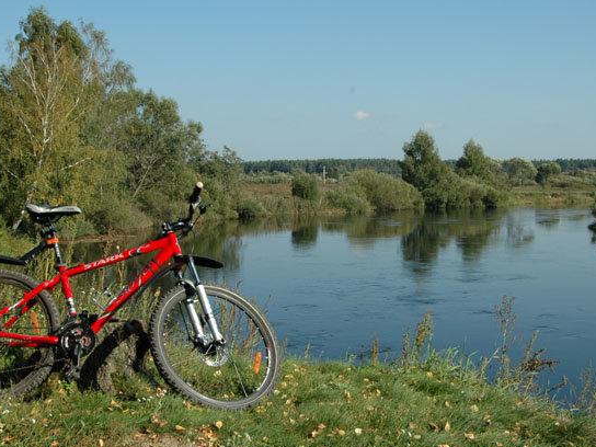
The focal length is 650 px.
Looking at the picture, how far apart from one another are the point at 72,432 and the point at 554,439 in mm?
3131

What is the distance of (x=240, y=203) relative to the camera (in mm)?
51351

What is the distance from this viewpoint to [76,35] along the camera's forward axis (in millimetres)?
32808

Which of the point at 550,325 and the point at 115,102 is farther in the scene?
the point at 115,102

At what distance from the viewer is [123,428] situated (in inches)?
129

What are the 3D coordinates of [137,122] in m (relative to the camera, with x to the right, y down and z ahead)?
(-10.05, -6.35, 40.01)

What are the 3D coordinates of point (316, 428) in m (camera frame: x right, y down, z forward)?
(0.11, 1.21, 3.82)

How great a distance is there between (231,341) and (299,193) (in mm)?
52828

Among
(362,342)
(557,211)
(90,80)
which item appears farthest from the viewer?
(557,211)

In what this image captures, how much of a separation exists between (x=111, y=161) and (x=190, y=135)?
31.7 ft

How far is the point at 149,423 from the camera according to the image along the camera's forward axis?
136 inches

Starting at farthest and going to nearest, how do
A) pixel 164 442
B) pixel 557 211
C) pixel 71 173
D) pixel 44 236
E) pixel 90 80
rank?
pixel 557 211 → pixel 90 80 → pixel 71 173 → pixel 44 236 → pixel 164 442

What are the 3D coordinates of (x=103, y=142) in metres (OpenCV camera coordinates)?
(-10.92, -4.52, 35.82)

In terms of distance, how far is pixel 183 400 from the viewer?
3.72 meters

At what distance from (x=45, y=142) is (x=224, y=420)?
23.9 metres

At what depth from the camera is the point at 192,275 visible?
3.94 meters

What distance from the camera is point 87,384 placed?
391 centimetres

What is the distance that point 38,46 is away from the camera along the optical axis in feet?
94.9

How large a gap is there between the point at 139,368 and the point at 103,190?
32.5m

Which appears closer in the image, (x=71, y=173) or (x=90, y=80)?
(x=71, y=173)

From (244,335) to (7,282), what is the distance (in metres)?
2.88

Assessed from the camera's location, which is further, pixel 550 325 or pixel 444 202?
pixel 444 202

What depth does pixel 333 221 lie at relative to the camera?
4927 centimetres
